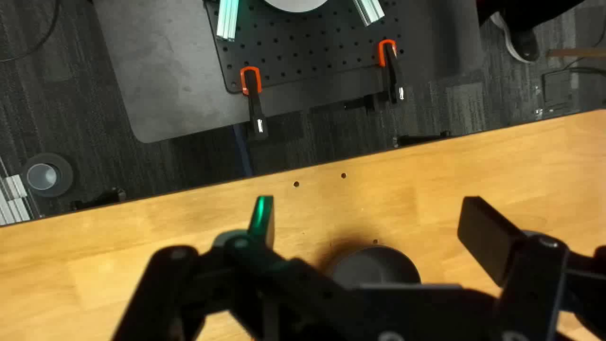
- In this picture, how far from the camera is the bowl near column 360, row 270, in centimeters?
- Maybe 59.8 cm.
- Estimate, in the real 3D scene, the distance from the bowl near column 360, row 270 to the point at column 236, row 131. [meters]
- My estimate is 0.856 m.
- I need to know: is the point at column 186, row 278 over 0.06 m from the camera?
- yes
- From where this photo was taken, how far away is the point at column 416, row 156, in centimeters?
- Around 60.1 cm.
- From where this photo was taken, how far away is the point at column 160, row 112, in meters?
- 0.581 m or so.
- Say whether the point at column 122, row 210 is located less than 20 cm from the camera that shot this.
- no
